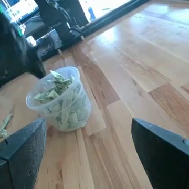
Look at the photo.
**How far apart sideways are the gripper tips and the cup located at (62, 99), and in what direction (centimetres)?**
Around 3.0cm to the left.

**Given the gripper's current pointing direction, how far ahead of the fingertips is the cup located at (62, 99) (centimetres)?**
Still 14.5cm.

